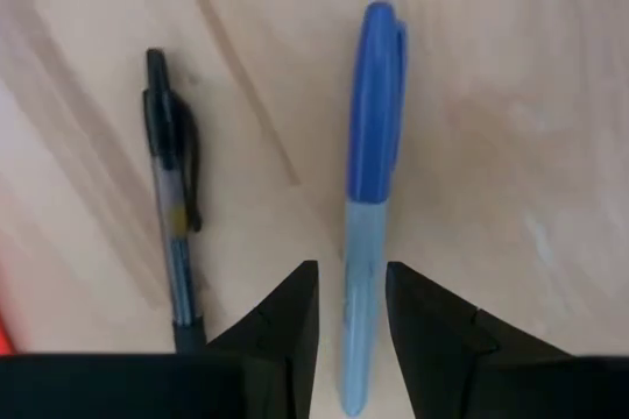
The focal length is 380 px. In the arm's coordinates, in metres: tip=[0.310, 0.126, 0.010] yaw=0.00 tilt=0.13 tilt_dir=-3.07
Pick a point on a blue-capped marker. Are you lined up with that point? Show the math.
Blue-capped marker: pixel (368, 175)
Where the gripper would land: (351, 261)
Error right in the image ≈ 0.003 m
Error up in the image ≈ 0.028 m
Image right, in the arm's axes = (cos(yaw), sin(yaw)) = (cos(0.00), sin(0.00)) = (1.000, 0.000)
Image up, in the arm's axes = (-sin(yaw), cos(yaw)) = (0.000, 1.000)
Move = error right × image right + error up × image up = 0.003 × (1.000, 0.000) + 0.028 × (0.000, 1.000) = (0.003, 0.028) m
Goal = tip + move = (0.310, 0.126) + (0.003, 0.028) = (0.313, 0.154) m
Distance to move = √(0.003² + 0.028²) = 0.028 m
Lined up (within 0.02 m)? 0.028 ≥ 0.02, so no
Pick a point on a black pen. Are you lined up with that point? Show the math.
Black pen: pixel (172, 210)
Where the gripper would land: (351, 261)
Error right in the image ≈ -0.058 m
Error up in the image ≈ 0.013 m
Image right, in the arm's axes = (cos(yaw), sin(yaw)) = (cos(0.00), sin(0.00)) = (1.000, 0.000)
Image up, in the arm's axes = (-sin(yaw), cos(yaw)) = (0.000, 1.000)
Move = error right × image right + error up × image up = -0.058 × (1.000, 0.000) + 0.013 × (0.000, 1.000) = (-0.058, 0.013) m
Goal = tip + move = (0.310, 0.126) + (-0.058, 0.013) = (0.252, 0.139) m
Distance to move = √((-0.058)² + 0.013²) = 0.059 m
Lined up (within 0.02 m)? 0.059 ≥ 0.02, so no
